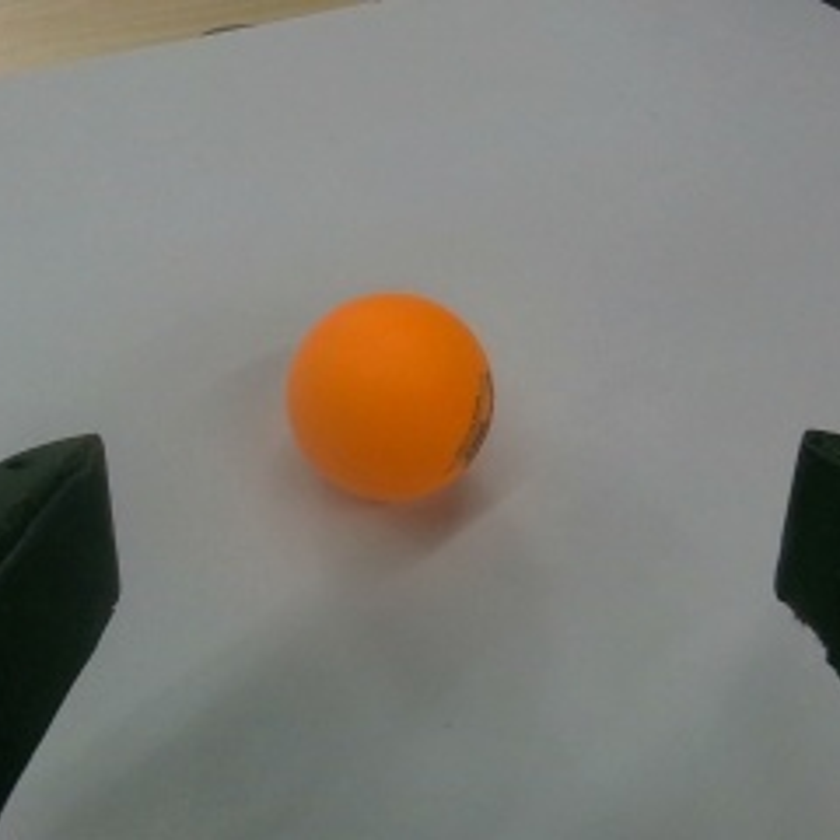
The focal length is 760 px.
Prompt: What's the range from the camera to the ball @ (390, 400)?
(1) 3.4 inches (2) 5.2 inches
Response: 2

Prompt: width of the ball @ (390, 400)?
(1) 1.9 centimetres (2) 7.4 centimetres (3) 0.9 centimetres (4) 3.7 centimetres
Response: 4

